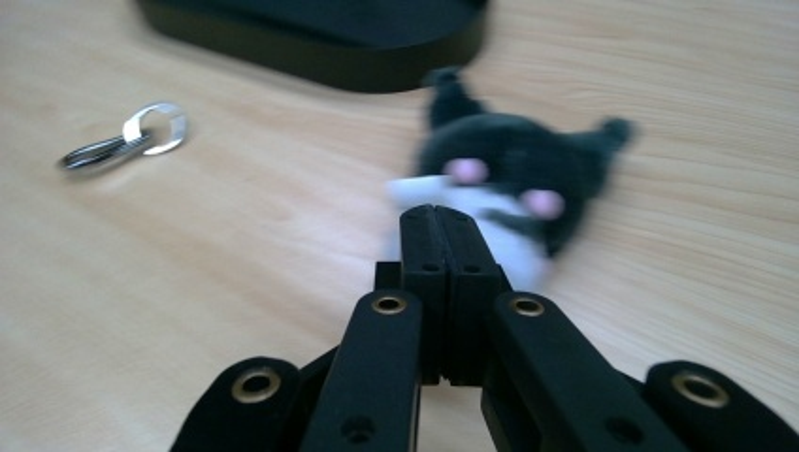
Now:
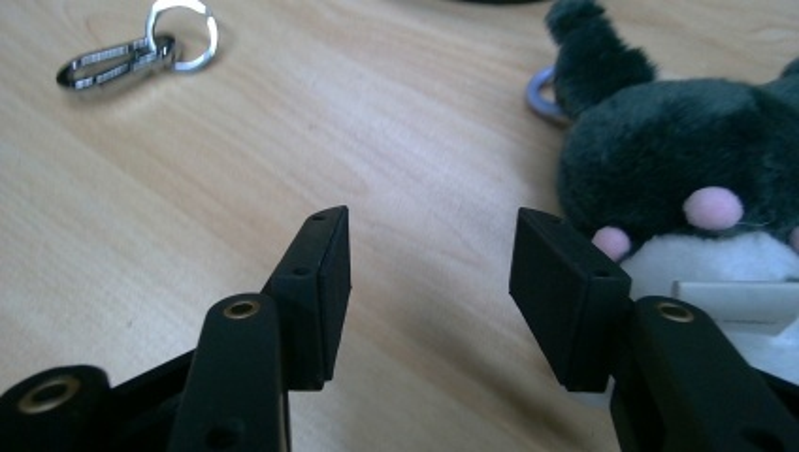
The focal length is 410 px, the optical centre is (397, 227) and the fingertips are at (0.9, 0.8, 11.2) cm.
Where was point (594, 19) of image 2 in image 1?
[450, 82]
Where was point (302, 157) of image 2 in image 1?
[239, 200]
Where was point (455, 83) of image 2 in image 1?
[356, 143]
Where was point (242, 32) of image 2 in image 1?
[203, 125]
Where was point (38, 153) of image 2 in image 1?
[39, 215]
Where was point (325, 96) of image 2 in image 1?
[260, 160]
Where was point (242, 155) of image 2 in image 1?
[194, 203]
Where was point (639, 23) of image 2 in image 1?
[491, 95]
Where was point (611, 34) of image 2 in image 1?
[461, 91]
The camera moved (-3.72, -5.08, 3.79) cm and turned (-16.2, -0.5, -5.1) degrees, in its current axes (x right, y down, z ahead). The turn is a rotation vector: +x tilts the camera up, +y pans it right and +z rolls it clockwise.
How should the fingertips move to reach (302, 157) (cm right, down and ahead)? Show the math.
Match in image 1: (239, 200)
Lens distortion: small
With the camera's turn undone = (239, 200) rotated by (16.2, 0.5, 5.1) degrees = (241, 63)
Shift in y = 63 - 157 = -94 px
Pixels from centre = 63 - 227 = -164 px
Depth = (focal length × move down - pixels from centre × move ahead) / shift = (410 × (-5.08) - (-164) × 3.79) / (-94) = (-2082.8 - (-621.56)) / (-94) = -1461.24 / (-94) = 15.5 cm
Right of the camera = (x - centre x) × depth / focal length = (302 - 397) × 15.5 / 410 = -3.6 cm
Down from the camera = (y - centre y) × depth / focal length = (157 - 227) × 15.5 / 410 = -2.6 cm
Offset = (right, down, depth) - fingertips = (-3.6, -2.6, 15.5) - (0.9, 0.8, 11.2) = (-4.5, -3.4, 4.3) cm
If I closed now, would that point be between the fingertips? no
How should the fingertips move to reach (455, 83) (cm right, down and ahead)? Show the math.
Match in image 1: (356, 143)
Lens distortion: small
With the camera's turn undone = (356, 143) rotated by (16.2, 0.5, 5.1) degrees = (369, 8)
Shift in x = 369 - 455 = -86 px
Pixels from centre = 369 - 397 = -28 px
Depth = (focal length × move right - pixels from centre × move ahead) / shift = (410 × (-3.72) - (-28) × 3.79) / (-86) = (-1525.2 - (-106.12)) / (-86) = -1419.08 / (-86) = 16.5 cm
Right of the camera = (x - centre x) × depth / focal length = (455 - 397) × 16.5 / 410 = 2.3 cm
Down from the camera = (y - centre y) × depth / focal length = (83 - 227) × 16.5 / 410 = -5.8 cm
Offset = (right, down, depth) - fingertips = (2.3, -5.8, 16.5) - (0.9, 0.8, 11.2) = (1.4, -6.6, 5.3) cm
If I closed now, would that point be between the fingertips? no
